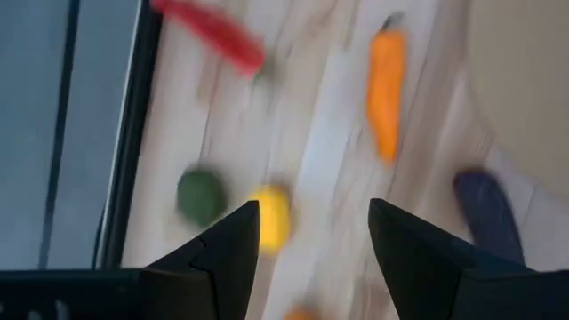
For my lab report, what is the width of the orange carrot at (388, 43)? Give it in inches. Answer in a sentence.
The physical width of the orange carrot at (388, 43) comes out to 1.2 inches.
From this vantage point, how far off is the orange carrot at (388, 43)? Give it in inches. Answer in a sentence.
The orange carrot at (388, 43) has a depth from the camera of 10.5 inches.
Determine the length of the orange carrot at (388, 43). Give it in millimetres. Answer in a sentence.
The true length of the orange carrot at (388, 43), not its pixel size, is 120 millimetres.
